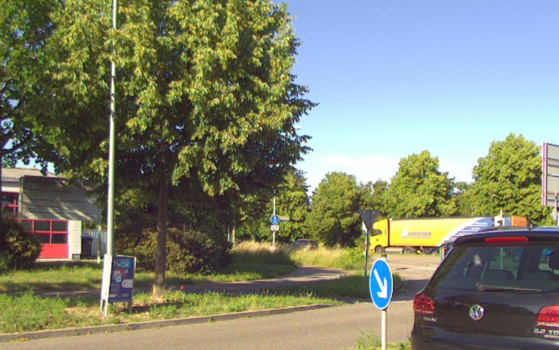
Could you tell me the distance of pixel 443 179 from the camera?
71.9 metres

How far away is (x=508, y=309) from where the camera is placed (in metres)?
4.34

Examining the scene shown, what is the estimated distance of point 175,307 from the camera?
12.1 m

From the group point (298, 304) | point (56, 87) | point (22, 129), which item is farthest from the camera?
point (22, 129)

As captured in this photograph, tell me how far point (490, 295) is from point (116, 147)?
10.5 metres

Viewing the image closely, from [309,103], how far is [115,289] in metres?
6.00

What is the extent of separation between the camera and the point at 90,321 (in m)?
10.1

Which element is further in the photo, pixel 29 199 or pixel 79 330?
pixel 29 199

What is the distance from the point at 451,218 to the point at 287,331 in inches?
2096

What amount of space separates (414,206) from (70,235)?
152 ft

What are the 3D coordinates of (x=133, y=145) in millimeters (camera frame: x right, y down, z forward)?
(-3162, -610, 12447)

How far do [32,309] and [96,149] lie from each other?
3.57 metres

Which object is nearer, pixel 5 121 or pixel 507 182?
pixel 5 121

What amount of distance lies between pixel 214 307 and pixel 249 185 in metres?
2.86

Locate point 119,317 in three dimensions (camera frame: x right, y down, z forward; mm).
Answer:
(-3084, 2615, 10809)

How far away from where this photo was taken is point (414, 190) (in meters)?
70.2

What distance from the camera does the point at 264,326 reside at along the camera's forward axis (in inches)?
413

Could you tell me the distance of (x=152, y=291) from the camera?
1359 cm

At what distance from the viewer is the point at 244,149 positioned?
13.1m

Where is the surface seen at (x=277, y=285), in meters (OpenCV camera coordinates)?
(-0.08, 3.51, 19.12)

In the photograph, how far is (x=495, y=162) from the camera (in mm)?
64601

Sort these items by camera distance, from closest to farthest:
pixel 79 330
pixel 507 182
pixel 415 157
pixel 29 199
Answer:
pixel 79 330 < pixel 29 199 < pixel 507 182 < pixel 415 157

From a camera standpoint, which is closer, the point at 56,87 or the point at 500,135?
the point at 56,87
